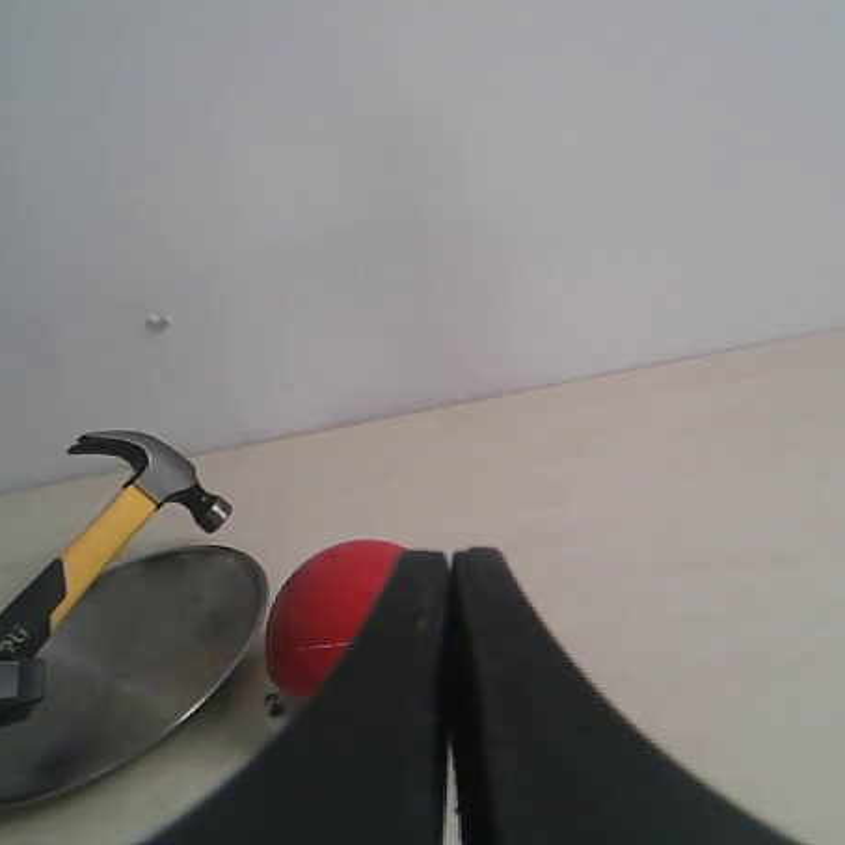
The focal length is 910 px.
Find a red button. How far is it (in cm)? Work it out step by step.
Position in the image: (330, 631)
Edges: (278, 686), (360, 540)
Apparent size = √((360 − 278)² + (686 − 540)²) = 167 px
True size ≈ 7.4 cm
Depth = focal length × true size / apparent size = 910 × 7.4 / 167 = 40.3 cm
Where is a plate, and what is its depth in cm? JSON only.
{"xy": [127, 667], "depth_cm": 54.5}
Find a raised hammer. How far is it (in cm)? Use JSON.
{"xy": [127, 510], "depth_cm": 48.7}
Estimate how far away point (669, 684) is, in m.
0.40
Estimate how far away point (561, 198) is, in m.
0.62
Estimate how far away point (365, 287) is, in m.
0.69
